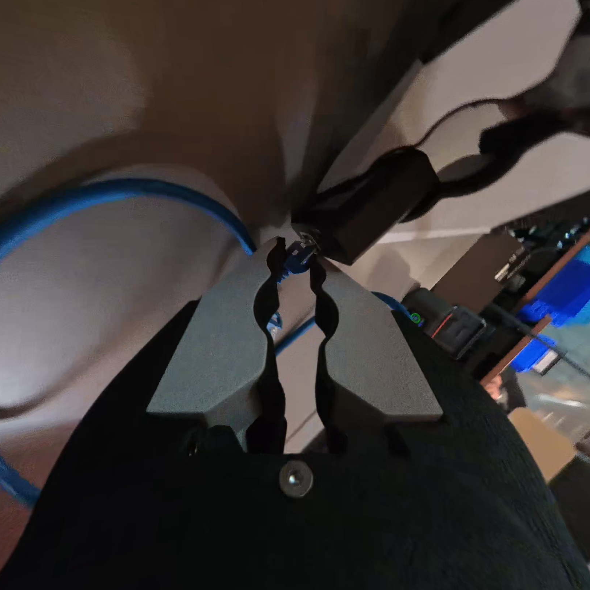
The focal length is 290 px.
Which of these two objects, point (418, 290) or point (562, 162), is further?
point (418, 290)

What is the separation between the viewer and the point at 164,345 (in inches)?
3.27

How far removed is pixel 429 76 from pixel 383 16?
0.125ft

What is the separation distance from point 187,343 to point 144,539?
4.4 cm

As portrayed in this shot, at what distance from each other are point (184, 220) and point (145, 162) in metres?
0.03

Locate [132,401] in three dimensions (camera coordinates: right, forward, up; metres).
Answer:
(-0.037, 0.069, -0.024)

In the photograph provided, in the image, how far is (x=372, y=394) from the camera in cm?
7.0

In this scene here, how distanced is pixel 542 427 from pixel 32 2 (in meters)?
1.80

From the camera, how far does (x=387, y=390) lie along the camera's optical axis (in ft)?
0.23

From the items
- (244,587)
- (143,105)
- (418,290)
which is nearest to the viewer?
(244,587)

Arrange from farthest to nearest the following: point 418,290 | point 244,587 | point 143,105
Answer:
point 418,290 → point 143,105 → point 244,587

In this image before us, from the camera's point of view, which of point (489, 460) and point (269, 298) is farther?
point (269, 298)

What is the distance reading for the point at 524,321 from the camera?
1.61 metres

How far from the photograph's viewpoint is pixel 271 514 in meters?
0.05

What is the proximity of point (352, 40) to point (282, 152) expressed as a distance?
0.05 meters

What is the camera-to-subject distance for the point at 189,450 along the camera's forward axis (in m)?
0.06

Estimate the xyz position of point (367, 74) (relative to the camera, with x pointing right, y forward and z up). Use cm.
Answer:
(3.2, 12.1, 9.7)

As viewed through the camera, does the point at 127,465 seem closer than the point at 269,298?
Yes

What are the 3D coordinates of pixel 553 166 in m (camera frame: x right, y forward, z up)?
(0.094, 0.102, 0.047)

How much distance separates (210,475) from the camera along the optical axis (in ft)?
0.17

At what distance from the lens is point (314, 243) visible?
0.13 m

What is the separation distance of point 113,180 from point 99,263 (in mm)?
33

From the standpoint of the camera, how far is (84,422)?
0.216 ft
